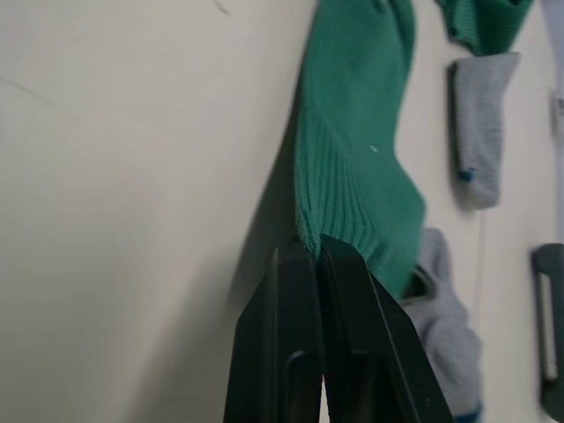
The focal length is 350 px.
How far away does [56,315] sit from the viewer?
0.077m

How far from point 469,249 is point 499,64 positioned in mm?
159

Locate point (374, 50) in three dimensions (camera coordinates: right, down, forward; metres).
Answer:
(0.046, -0.079, 0.169)

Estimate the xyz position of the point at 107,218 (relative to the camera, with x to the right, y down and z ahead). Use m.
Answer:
(-0.044, 0.002, 0.086)

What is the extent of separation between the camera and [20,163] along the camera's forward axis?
7.4 centimetres

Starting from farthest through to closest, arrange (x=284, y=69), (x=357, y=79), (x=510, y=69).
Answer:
(x=510, y=69) > (x=357, y=79) > (x=284, y=69)

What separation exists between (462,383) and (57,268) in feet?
0.647

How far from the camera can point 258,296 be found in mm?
72

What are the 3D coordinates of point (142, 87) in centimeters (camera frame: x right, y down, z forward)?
(-3.9, -3.4, 9.4)

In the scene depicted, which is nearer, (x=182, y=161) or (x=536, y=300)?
(x=182, y=161)

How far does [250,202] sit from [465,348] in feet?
0.541

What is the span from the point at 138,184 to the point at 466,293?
25.1cm

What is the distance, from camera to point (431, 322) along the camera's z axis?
0.592ft

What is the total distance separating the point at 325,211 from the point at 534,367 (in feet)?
1.514

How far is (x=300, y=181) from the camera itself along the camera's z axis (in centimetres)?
11.6

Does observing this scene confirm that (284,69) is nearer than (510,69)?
Yes

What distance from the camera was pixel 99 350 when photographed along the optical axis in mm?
83

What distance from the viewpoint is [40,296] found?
7.5 cm

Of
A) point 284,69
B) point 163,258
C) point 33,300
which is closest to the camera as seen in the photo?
point 33,300

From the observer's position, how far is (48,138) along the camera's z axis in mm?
78

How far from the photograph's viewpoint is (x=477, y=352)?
207mm

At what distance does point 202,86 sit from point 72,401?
9.1 cm

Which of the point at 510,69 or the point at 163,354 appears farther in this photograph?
the point at 510,69
